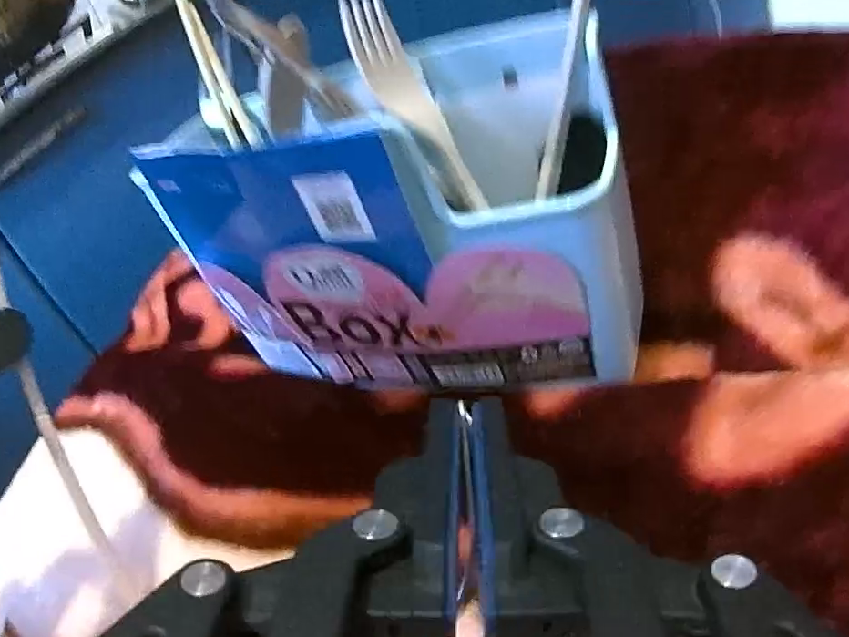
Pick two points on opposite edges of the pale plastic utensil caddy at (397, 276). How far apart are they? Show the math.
True size ≈ 12.1 cm
Endpoints: (363, 83), (417, 386)
Size in the image = √((417 − 363)² + (386 − 83)²) = 308 px
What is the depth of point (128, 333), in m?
0.378
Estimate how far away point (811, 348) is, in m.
0.187
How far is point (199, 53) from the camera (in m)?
0.221
